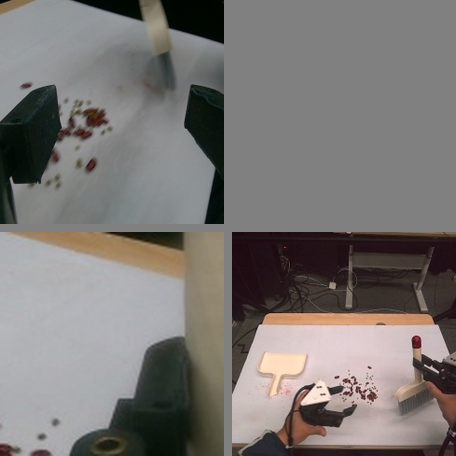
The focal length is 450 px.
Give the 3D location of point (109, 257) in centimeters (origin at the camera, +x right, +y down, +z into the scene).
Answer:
(0.0, -11.4, 60.8)

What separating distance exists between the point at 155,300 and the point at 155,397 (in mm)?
404

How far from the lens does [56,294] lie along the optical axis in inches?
20.32

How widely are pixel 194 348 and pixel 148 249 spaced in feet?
1.766

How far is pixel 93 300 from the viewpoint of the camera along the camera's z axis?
0.495 m

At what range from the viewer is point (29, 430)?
0.351 m

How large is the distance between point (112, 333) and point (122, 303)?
0.188 ft

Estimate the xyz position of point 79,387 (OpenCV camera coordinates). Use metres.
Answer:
(-0.026, 0.036, 0.383)

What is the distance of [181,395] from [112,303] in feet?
1.350

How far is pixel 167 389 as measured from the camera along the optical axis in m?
0.083

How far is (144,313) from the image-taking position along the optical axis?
462 millimetres

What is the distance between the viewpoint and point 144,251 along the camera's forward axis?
2.004 ft

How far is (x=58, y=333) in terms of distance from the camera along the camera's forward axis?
45.3cm

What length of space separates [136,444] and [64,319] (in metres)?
0.405

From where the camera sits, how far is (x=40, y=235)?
0.703m

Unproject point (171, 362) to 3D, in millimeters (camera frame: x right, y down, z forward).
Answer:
(13, 4, 94)

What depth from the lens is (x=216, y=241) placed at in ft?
0.278
